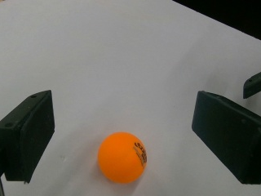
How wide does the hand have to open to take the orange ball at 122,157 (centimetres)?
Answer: Around 3.8 cm
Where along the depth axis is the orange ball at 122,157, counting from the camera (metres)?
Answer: Around 0.132 m
